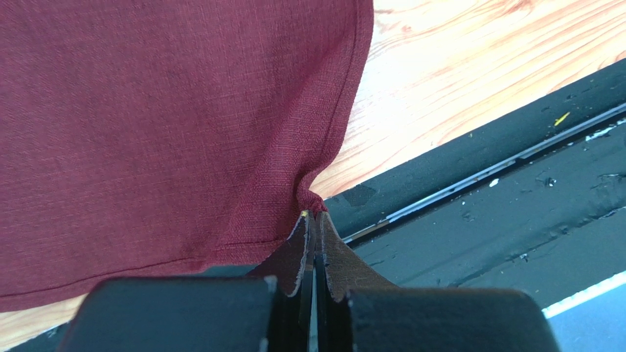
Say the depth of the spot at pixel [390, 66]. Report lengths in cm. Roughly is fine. ~19cm
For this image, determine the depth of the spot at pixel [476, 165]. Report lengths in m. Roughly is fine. ~0.23m
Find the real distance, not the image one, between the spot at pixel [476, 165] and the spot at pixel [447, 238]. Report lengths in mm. ~59mm
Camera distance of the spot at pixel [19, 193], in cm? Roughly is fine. ~18cm
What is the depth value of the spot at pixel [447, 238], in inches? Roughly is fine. ~9in
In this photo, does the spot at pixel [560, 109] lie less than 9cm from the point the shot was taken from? nope
